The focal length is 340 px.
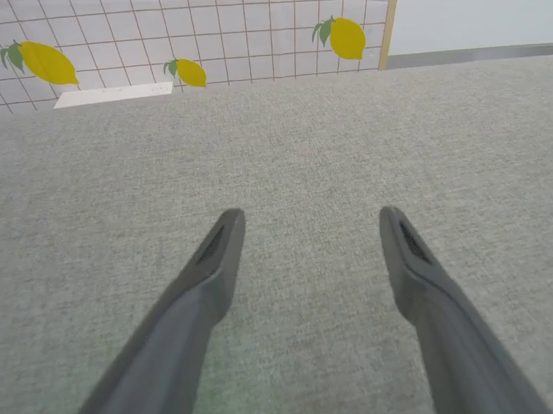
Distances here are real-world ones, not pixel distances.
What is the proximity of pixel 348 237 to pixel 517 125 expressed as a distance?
0.432 feet

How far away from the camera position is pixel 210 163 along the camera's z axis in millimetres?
169

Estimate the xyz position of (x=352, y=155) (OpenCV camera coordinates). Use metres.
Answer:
(0.037, -0.026, 0.167)

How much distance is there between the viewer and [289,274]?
0.121m

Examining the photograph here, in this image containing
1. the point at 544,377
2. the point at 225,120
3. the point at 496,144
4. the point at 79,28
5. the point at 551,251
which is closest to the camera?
the point at 544,377

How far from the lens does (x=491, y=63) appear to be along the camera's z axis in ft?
0.798

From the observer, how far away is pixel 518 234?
12.9cm

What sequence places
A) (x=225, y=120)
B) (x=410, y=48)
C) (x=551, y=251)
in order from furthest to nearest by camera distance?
(x=410, y=48) → (x=225, y=120) → (x=551, y=251)

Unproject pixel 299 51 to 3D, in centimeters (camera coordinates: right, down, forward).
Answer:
(4.5, -30.3, 65.9)

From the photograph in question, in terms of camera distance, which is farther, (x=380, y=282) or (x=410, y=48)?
(x=410, y=48)

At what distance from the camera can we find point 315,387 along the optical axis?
3.79 inches

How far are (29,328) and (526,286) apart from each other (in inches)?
6.43

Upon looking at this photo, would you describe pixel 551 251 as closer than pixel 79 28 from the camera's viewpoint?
Yes

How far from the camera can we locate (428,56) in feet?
2.881

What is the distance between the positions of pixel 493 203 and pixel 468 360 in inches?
4.00

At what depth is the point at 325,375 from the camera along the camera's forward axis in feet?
0.322

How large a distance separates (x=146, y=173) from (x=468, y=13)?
38.28 inches

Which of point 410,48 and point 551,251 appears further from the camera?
point 410,48

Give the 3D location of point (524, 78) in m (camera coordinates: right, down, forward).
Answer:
(0.173, -0.090, 0.225)

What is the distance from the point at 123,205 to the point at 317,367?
4.02 inches

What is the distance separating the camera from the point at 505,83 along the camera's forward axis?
0.220m

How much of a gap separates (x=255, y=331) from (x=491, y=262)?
0.287 ft

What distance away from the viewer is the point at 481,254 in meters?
0.123
